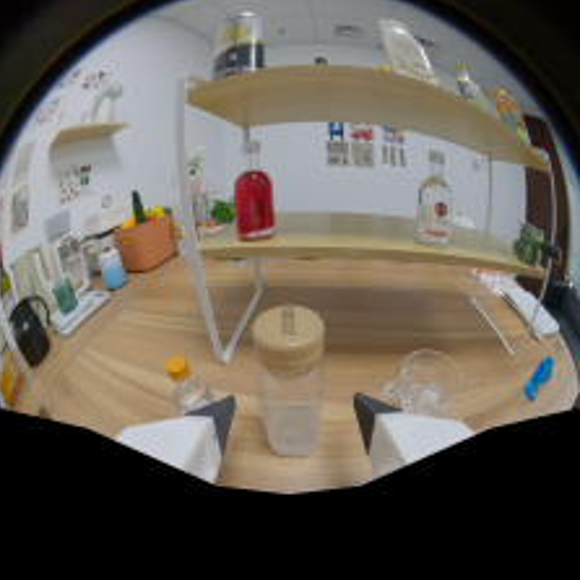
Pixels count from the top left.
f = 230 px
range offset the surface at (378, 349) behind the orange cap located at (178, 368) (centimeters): 14.6
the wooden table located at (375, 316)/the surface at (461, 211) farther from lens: surface at (461, 211)
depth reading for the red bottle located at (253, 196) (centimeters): 19.6
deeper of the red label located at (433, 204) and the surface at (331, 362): surface at (331, 362)
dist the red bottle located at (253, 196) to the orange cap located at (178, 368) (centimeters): 16.1
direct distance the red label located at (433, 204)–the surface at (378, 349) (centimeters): 20.7
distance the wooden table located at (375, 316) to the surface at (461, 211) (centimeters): 217.1
